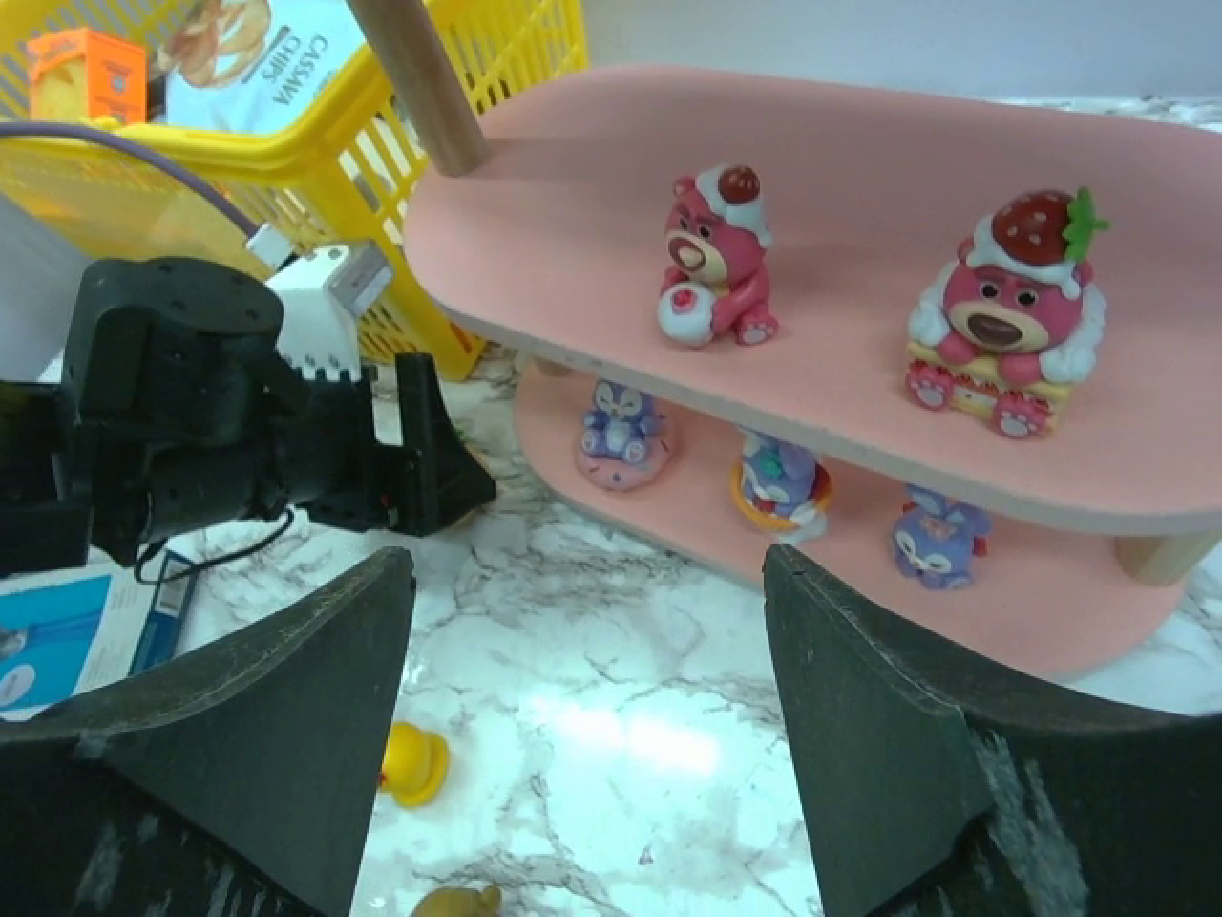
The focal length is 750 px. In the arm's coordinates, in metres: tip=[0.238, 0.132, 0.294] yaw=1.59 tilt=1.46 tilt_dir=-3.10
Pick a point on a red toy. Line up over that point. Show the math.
Red toy: pixel (715, 287)
Where the gripper would land: (738, 797)
Offset right in the picture: about 0.029 m (measured parallel to the ground, though from here the point appears left of the landing spot)
Offset up in the picture: about 0.130 m
Picture right, in the arm's axes = (cos(yaw), sin(yaw)) = (cos(1.59), sin(1.59)) = (-0.019, 1.000)
Picture up, in the arm's axes = (-sin(yaw), cos(yaw)) = (-1.000, -0.019)
Move = offset right * picture right + offset up * picture up = 0.029 * (-0.019, 1.000) + 0.130 * (-1.000, -0.019) = (-0.131, 0.027) m
Goal = tip + move = (0.238, 0.132) + (-0.131, 0.027) = (0.107, 0.159) m
Distance to move = sqrt((-0.131)^2 + 0.027^2) = 0.134 m
Lined up already (within 0.02 m)? 0.134 >= 0.02, so no
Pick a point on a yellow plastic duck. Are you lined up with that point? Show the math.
Yellow plastic duck: pixel (413, 763)
Where the gripper would land: (738, 797)
Offset right in the picture: about -0.162 m
Offset up in the picture: about 0.018 m
Picture right, in the arm's axes = (cos(yaw), sin(yaw)) = (cos(1.59), sin(1.59)) = (-0.019, 1.000)
Picture up, in the arm's axes = (-sin(yaw), cos(yaw)) = (-1.000, -0.019)
Move = offset right * picture right + offset up * picture up = -0.162 * (-0.019, 1.000) + 0.018 * (-1.000, -0.019) = (-0.015, -0.162) m
Goal = tip + move = (0.238, 0.132) + (-0.015, -0.162) = (0.223, -0.030) m
Distance to move = sqrt((-0.015)^2 + (-0.162)^2) = 0.163 m
Lined up (within 0.02 m)? 0.163 >= 0.02, so no
